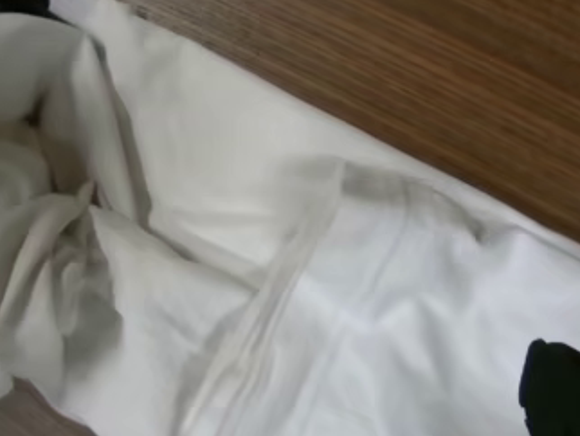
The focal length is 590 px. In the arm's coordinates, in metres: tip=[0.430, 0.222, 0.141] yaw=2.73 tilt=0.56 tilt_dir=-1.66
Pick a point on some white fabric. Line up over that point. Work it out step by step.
White fabric: pixel (278, 316)
Going straight down, the gripper lands at: (323, 275)
Error right in the picture ~ -0.018 m
Error up in the picture ~ -0.017 m
Picture right, in the arm's axes = (cos(yaw), sin(yaw)) = (cos(2.73), sin(2.73)) = (-0.916, 0.400)
Picture up, in the arm's axes = (-sin(yaw), cos(yaw)) = (-0.400, -0.916)
Move = error right * picture right + error up * picture up = -0.018 * (-0.916, 0.400) + (-0.017) * (-0.400, -0.916) = (0.023, 0.008) m
Target = tip + move = (0.430, 0.222) + (0.023, 0.008) = (0.453, 0.230) m
Distance to move = sqrt(0.023**2 + 0.008**2) = 0.024 m
Lined up to begin with (within 0.02 m)? 0.024 >= 0.02, so no
